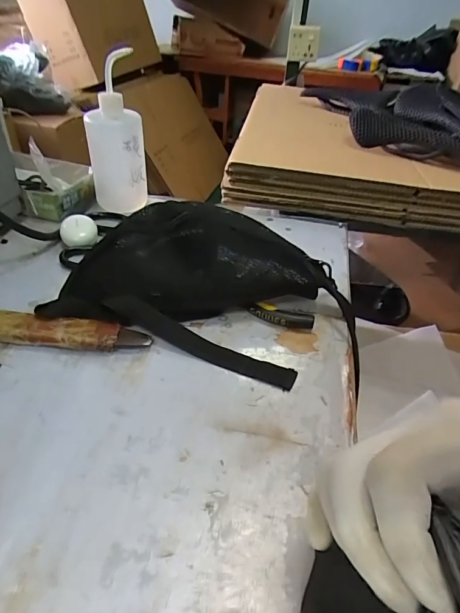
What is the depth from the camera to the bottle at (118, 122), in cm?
58.3
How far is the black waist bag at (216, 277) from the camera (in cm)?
42.6
